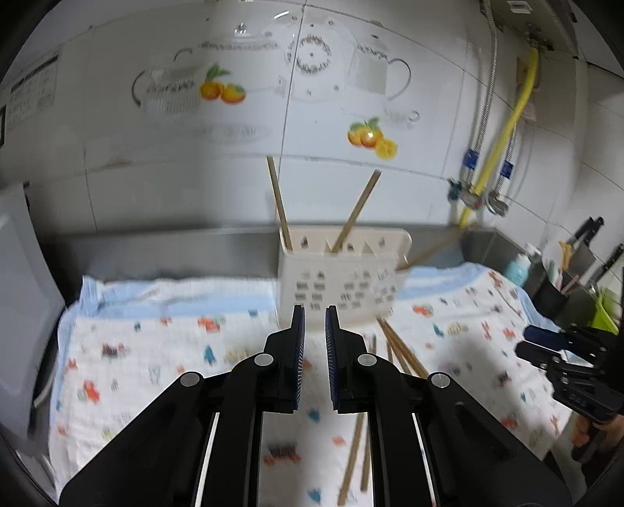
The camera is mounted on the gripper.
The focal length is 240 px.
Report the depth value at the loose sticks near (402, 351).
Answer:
328 mm
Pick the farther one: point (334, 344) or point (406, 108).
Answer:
point (406, 108)
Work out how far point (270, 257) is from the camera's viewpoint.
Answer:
392 mm
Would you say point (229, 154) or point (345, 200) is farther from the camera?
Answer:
point (345, 200)
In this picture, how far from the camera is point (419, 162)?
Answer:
405 mm
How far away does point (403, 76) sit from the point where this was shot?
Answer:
301 mm
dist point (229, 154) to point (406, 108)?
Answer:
299 mm
